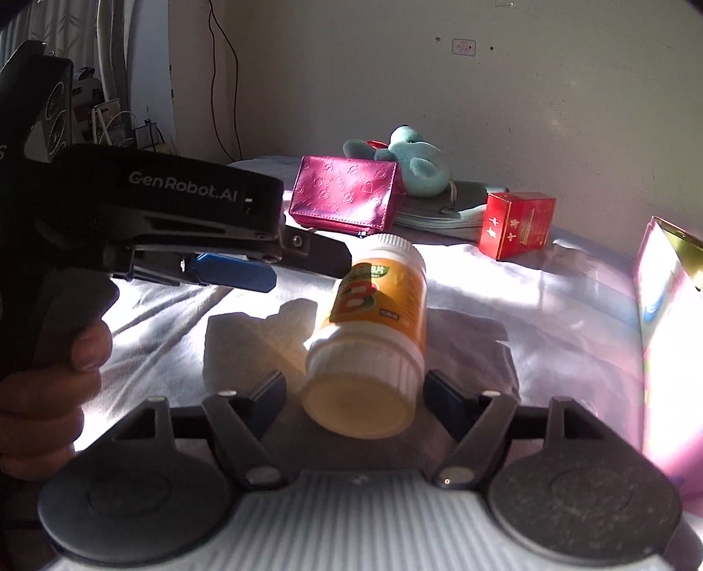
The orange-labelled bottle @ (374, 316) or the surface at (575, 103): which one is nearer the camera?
The orange-labelled bottle @ (374, 316).
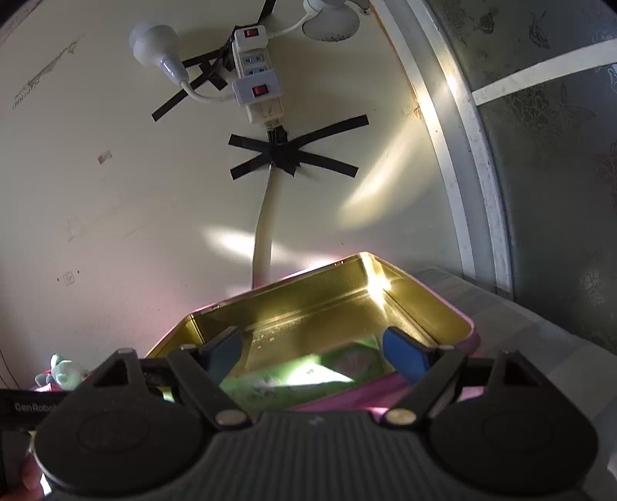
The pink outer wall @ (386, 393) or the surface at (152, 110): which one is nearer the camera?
The pink outer wall @ (386, 393).
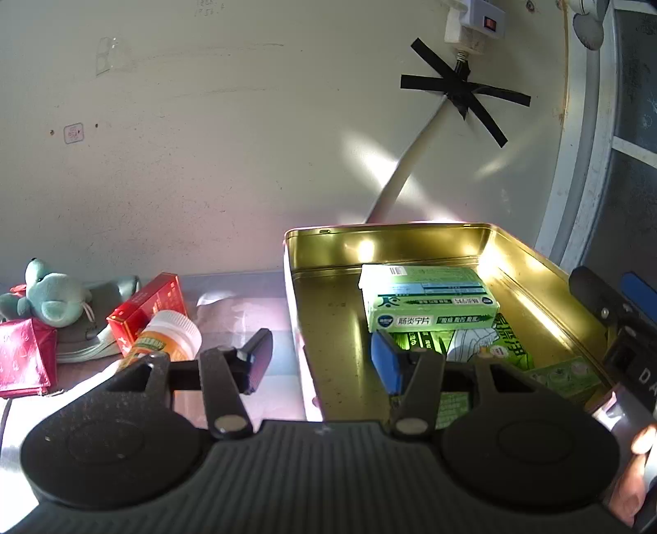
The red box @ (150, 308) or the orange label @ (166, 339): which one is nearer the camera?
The orange label.
